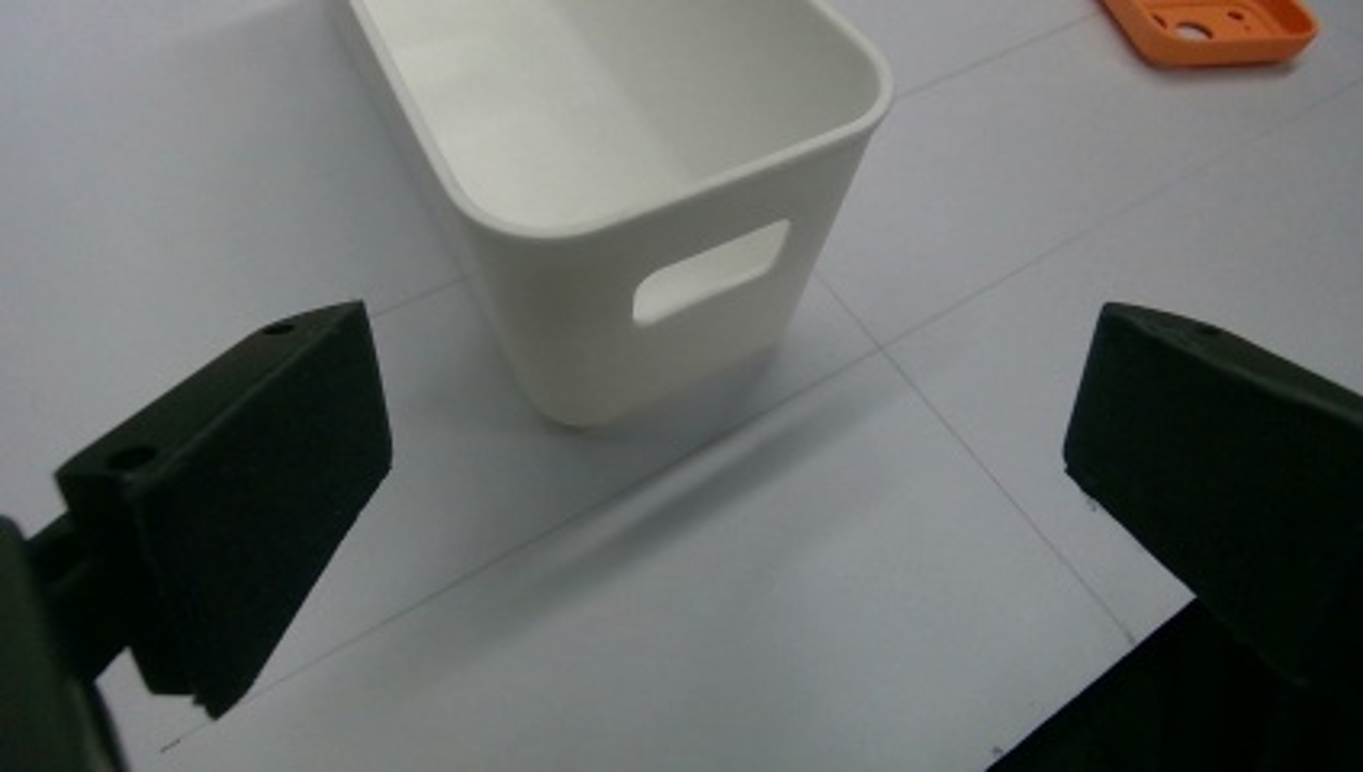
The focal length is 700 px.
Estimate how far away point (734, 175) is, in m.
0.132
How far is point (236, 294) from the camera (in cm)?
22.7
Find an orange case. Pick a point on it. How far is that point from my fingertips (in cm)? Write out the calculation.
Where the fingertips would meet: at (712, 356), depth ~ 10.8 cm
Orange case: at (1191, 33), depth ~ 31.6 cm
Ahead = object depth - fingertip depth = 31.6 - 10.8 = 20.8 cm
Right of the fingertips ~ 22.8 cm
Down from the fingertips ~ -15.7 cm
Distance = sqrt(ahead**2 + right**2 + down**2) = sqrt(20.8**2 + 22.8**2 + (-15.7)**2) = 34.6 cm
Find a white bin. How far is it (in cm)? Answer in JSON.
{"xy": [641, 130], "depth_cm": 26.9}
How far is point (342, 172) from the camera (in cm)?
25.5
